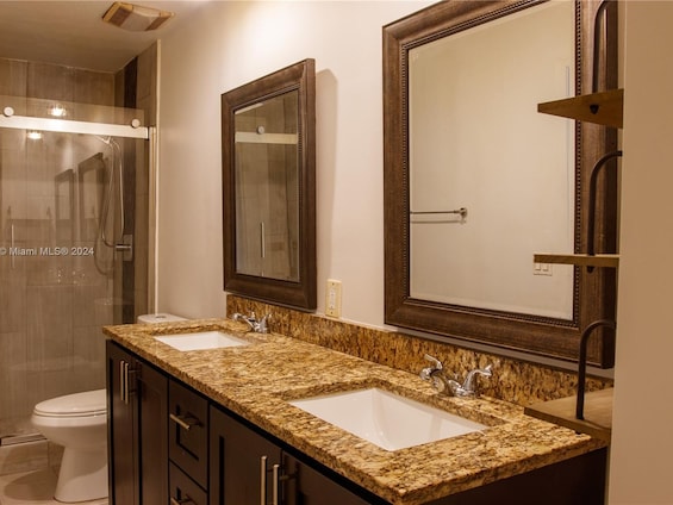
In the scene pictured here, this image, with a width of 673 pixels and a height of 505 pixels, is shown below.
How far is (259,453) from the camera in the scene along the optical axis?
4.35 feet

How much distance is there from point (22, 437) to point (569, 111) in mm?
3366

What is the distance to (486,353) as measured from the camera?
152 centimetres

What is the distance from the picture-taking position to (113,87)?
4.07m

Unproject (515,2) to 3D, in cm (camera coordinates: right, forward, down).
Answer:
(40, 143, -56)

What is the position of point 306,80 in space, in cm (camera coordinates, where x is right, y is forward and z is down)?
(-10, 215, -59)

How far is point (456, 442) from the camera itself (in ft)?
3.77

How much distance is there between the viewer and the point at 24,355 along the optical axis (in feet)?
11.1

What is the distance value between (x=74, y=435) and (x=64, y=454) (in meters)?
0.18

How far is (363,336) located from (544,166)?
2.58 feet

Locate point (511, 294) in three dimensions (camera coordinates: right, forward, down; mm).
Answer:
(400, 1456, 97)

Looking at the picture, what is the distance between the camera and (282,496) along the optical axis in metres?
1.25

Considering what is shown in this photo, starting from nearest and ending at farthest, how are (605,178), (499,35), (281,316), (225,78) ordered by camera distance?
(605,178) → (499,35) → (281,316) → (225,78)

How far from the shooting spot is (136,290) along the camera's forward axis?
356 centimetres

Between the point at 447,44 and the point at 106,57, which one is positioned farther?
the point at 106,57

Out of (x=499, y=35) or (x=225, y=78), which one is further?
(x=225, y=78)

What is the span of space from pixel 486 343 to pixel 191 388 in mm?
780

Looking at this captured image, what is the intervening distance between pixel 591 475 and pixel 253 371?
88 cm

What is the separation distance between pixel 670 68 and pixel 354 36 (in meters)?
1.48

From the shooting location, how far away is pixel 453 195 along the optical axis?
161 centimetres

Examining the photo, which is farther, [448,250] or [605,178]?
[448,250]

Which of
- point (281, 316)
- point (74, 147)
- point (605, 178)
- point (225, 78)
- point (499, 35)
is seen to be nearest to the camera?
point (605, 178)

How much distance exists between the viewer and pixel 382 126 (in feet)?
6.02
